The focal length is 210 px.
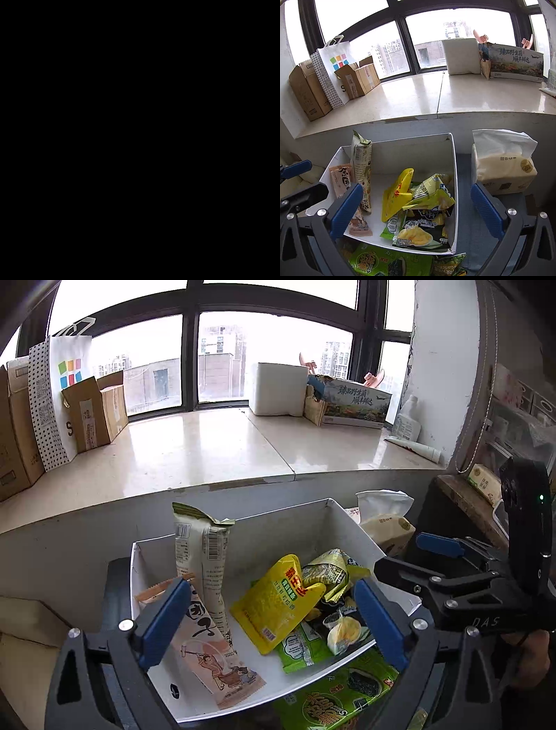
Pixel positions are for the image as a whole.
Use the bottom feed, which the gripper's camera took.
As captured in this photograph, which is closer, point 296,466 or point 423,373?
point 296,466

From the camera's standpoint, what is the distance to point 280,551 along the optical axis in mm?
334

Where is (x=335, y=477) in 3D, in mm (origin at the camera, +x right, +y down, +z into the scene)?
(115, -78, 380)

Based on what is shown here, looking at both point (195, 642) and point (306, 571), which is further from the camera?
point (306, 571)

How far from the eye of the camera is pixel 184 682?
0.194 meters

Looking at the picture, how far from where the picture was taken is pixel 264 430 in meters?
0.515

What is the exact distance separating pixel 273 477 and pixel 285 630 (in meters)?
0.230

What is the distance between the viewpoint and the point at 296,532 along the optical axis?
0.323 metres

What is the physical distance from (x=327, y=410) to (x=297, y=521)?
18.31 inches

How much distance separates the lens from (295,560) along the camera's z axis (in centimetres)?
27.1

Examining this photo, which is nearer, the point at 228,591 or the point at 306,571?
the point at 306,571

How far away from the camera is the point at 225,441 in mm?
441

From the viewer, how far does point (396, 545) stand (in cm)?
35.1

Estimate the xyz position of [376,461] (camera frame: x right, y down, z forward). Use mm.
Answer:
(235, -135, 440)

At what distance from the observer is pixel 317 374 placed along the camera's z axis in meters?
0.551

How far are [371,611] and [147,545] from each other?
24.5 cm

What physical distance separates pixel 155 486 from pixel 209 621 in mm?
221
